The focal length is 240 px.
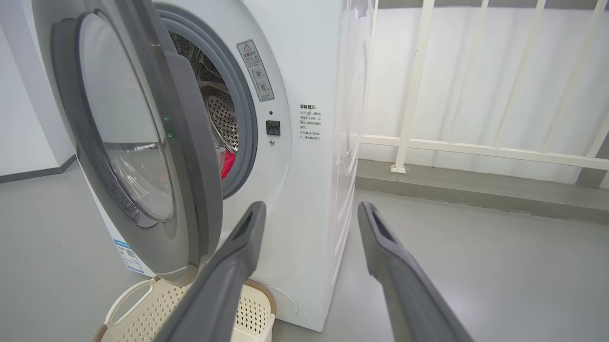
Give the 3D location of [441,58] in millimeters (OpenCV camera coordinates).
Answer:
(576, -458, 935)

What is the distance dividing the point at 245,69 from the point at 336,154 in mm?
176

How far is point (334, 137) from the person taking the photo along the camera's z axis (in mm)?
313

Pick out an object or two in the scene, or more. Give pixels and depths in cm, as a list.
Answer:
- washing machine (309, 190): 35.3 cm
- pale wall (476, 71): 90.6 cm

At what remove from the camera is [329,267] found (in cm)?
44.4

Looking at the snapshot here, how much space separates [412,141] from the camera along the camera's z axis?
1.07 meters

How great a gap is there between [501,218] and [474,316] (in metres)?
0.54

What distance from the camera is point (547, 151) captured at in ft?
2.99

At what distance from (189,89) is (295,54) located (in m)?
0.15

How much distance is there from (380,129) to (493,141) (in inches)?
18.80

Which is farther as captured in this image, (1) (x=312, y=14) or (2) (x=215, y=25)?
(2) (x=215, y=25)

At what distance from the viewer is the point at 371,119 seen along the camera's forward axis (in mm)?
1120

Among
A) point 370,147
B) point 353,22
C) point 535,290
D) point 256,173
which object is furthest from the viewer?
point 370,147

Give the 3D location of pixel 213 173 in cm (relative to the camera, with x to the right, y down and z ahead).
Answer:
(-8.1, 0.4, 21.2)

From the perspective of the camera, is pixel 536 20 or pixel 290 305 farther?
pixel 536 20

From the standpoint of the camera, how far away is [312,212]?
1.200 ft

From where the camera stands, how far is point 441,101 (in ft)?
3.27

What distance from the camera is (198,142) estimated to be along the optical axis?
0.638ft
